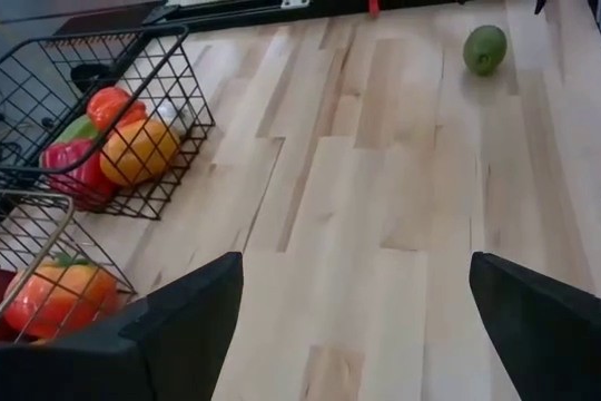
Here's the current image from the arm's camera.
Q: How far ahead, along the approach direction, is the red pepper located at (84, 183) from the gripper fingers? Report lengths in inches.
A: Looks like 11.5 in.
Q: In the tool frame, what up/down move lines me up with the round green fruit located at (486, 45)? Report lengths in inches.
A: The gripper should go 3.4 in up.
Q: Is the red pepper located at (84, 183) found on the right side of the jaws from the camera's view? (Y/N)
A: N
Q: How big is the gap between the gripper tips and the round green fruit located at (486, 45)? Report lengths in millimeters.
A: 395 mm.
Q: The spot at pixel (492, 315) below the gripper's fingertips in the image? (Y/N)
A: Y.
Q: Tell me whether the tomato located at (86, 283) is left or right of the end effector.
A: Going by the photo, left.
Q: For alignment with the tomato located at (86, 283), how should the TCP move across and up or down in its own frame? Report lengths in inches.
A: The alignment correction needed for the tomato located at (86, 283) in the gripper frame is 8.4 in left and 4.4 in down.
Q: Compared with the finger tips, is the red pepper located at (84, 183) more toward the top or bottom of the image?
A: The red pepper located at (84, 183) is closer to the top edge than the finger tips.
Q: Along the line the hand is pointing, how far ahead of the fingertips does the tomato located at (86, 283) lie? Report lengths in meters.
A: 0.165 m.
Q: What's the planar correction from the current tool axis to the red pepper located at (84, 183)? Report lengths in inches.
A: The gripper should go 11.3 in left and 2.4 in down.
